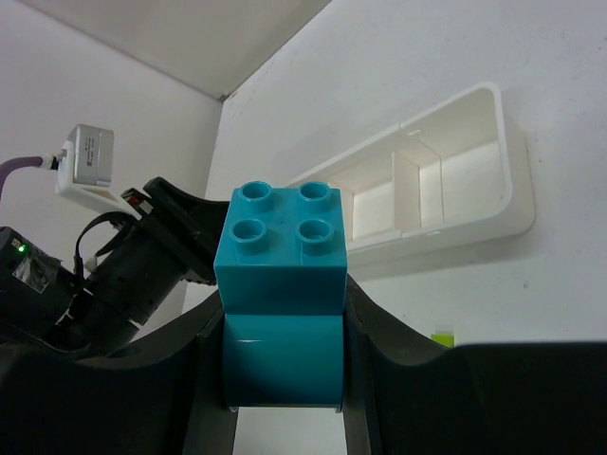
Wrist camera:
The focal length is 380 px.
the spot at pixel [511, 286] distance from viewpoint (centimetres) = 26
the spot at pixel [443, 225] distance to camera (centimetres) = 25
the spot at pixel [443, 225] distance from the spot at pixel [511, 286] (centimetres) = 7
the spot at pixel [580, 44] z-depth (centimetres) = 27
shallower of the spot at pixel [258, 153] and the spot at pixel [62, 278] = spot at pixel [62, 278]
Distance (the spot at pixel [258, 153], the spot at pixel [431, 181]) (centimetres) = 38
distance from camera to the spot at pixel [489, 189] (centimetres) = 29
